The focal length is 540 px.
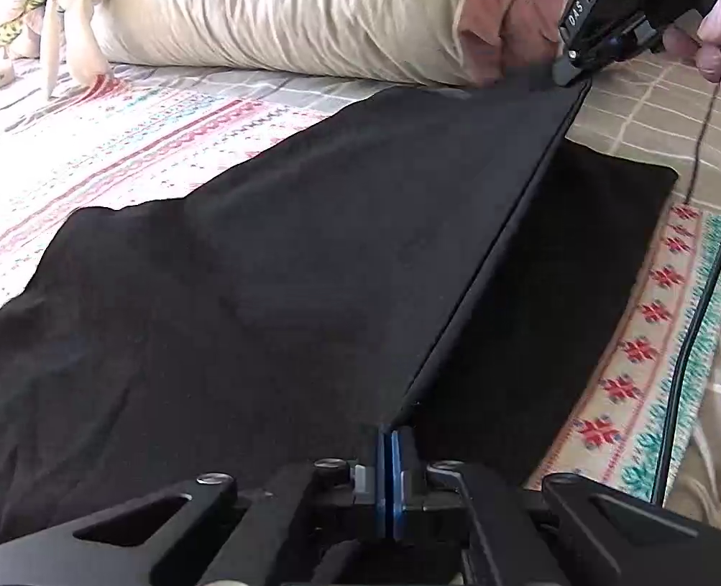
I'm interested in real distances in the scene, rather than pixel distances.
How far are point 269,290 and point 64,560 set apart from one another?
19.2cm

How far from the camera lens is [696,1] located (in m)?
0.202

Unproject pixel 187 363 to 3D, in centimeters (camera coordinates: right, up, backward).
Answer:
(-7.2, -2.9, -21.6)

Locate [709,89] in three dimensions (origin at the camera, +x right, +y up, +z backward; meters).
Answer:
(0.400, 0.243, -0.493)

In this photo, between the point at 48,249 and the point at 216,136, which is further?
the point at 216,136

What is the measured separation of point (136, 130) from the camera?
1.609 feet

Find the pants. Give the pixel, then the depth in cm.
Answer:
(547, 293), 23.8 cm

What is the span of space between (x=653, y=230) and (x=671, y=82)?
36.3 centimetres

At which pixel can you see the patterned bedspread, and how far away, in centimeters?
(44, 163), 46.8 centimeters

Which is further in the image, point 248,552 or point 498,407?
point 498,407

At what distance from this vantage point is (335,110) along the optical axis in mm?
467

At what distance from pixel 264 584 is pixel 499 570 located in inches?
1.24

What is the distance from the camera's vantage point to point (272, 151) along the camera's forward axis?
1.248 ft

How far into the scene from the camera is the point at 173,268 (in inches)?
10.60

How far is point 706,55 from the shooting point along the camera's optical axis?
0.210 metres

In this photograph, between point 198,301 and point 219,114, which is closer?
point 198,301

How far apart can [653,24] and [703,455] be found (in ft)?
0.740

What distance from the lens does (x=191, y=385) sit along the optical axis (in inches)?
8.18

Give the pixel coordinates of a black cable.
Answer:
(714, 277)

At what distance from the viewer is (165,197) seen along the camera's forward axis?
362 mm
